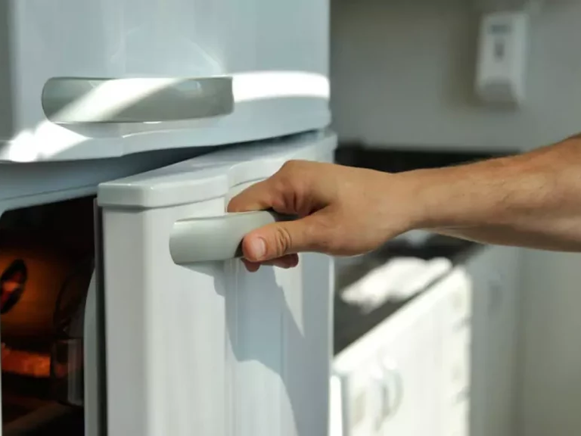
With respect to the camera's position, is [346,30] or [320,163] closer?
[320,163]

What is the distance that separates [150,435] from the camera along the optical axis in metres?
0.48

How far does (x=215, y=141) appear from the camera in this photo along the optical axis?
1.99ft

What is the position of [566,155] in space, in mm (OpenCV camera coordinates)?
(262, -59, 751)

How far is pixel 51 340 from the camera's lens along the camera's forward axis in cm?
60

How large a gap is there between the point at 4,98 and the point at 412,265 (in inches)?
37.3

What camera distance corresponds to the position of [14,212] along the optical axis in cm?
62

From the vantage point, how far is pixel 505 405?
1.53m

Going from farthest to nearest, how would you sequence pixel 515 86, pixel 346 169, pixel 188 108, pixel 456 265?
pixel 515 86, pixel 456 265, pixel 346 169, pixel 188 108

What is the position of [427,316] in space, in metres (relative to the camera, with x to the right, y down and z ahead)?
(0.19, 0.13, 1.06)

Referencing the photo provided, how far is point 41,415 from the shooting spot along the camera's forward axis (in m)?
0.60

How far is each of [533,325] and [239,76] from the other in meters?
1.10

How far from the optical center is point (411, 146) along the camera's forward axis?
5.38 feet

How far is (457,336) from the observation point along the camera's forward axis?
1.19 meters

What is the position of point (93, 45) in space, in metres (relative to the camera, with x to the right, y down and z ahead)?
(-0.12, -0.10, 0.47)

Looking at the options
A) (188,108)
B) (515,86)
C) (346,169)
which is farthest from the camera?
(515,86)

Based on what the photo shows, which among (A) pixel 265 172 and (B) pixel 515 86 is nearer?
(A) pixel 265 172

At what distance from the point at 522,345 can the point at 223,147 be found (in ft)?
3.56

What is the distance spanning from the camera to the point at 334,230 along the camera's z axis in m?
0.59

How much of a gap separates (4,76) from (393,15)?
4.25 ft

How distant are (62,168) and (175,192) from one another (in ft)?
0.25

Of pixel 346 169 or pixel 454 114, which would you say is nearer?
pixel 346 169

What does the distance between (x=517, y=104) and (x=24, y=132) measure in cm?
126
